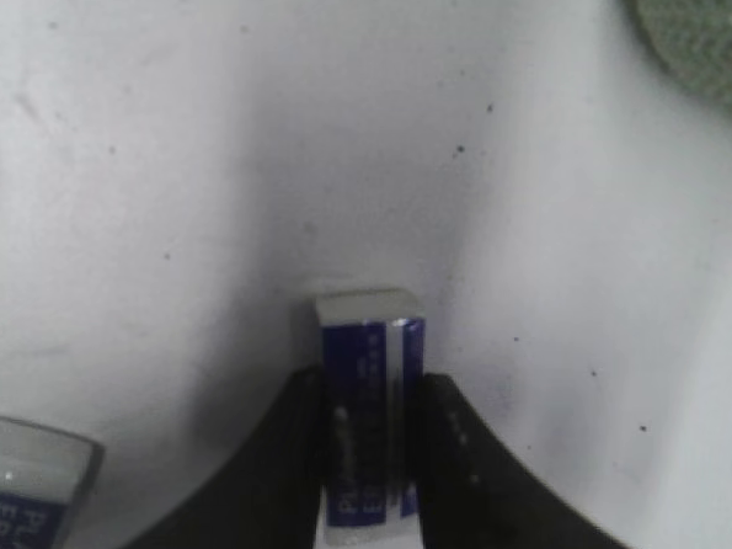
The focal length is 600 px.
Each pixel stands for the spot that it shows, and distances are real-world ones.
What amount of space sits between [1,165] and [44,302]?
2.5 cm

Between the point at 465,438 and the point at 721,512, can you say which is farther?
the point at 721,512

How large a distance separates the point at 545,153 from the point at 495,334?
3.9 centimetres

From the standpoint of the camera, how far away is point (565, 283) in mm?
130

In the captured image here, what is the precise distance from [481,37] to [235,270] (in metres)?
0.062

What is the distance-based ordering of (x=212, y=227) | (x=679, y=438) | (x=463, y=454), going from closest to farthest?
(x=463, y=454) < (x=212, y=227) < (x=679, y=438)

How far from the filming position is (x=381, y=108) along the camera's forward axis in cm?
11.0

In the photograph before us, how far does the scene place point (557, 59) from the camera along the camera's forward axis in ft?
0.373

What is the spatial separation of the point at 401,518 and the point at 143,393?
0.184 ft

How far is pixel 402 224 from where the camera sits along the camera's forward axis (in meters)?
0.118

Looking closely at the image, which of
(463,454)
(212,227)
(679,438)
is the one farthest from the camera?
(679,438)

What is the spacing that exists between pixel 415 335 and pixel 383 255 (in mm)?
18

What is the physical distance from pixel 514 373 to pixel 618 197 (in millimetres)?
43

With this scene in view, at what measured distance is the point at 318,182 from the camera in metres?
0.111

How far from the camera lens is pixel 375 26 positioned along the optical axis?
10.5 cm

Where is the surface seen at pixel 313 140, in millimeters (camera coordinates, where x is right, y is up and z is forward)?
(-10, 24, 109)

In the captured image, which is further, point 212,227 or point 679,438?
point 679,438

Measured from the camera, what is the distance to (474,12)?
108mm

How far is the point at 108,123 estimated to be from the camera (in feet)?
0.329

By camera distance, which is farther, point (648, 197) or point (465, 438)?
point (648, 197)

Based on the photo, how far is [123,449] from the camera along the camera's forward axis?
120 mm

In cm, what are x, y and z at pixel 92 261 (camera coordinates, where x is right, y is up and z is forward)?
(-4.8, 0.2, 10.7)

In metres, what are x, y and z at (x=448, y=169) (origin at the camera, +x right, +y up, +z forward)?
(0.016, 0.020, 0.116)
